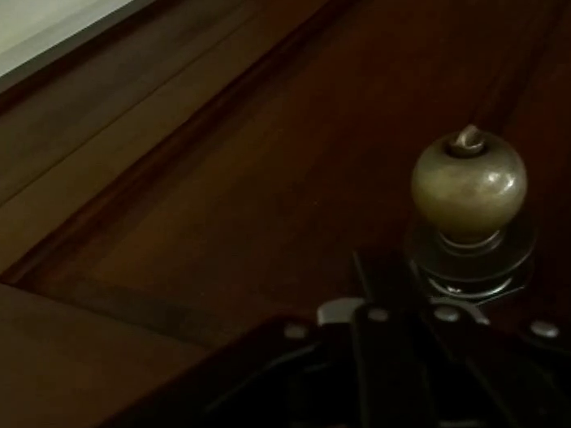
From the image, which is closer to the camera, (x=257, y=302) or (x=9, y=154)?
(x=257, y=302)

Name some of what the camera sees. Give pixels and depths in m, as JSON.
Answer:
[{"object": "round brass knob", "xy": [469, 188], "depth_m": 0.269}]

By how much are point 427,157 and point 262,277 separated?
14.7 cm

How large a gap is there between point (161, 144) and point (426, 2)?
37.6 centimetres

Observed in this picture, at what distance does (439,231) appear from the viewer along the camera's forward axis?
291 millimetres

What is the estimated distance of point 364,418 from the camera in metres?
0.089

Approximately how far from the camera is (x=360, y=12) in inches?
30.01

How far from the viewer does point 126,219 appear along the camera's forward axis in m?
0.492

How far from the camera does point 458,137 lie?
0.272m

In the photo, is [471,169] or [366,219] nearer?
[471,169]

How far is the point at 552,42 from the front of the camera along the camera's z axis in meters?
0.538

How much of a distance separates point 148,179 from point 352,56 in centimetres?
26.7

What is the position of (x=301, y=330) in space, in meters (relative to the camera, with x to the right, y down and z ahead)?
(0.003, 0.024, 0.120)

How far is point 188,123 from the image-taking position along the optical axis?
59.6 centimetres

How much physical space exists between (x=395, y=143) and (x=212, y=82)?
10.76 inches

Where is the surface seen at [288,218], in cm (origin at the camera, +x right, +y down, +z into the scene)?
(0.2, 0.4, 43.0)

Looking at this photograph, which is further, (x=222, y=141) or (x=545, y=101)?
(x=222, y=141)

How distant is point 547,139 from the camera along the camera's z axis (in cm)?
41.5
